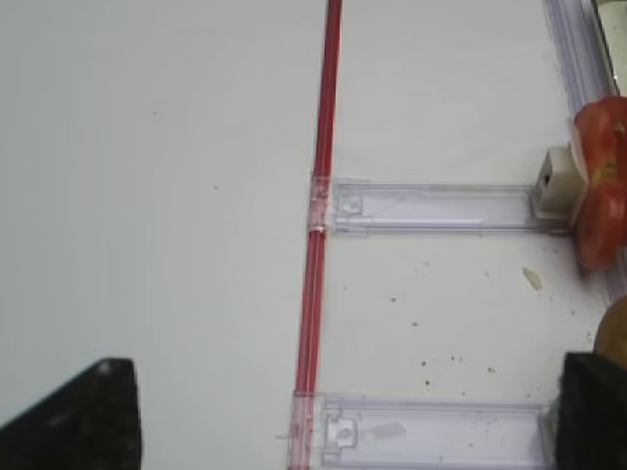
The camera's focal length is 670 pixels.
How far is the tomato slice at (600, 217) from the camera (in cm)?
35.0
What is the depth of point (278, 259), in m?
0.390
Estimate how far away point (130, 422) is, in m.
0.115
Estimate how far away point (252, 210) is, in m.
0.410
